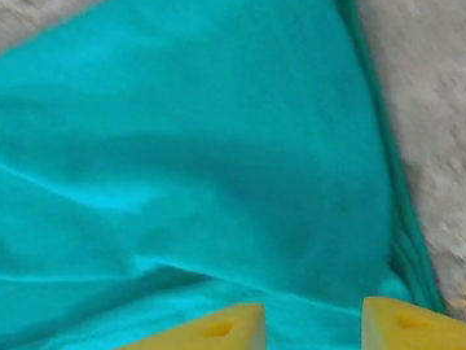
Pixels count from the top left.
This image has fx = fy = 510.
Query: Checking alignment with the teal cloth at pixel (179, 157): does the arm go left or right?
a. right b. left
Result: b.
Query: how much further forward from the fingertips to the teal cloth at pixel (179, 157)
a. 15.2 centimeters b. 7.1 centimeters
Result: b.
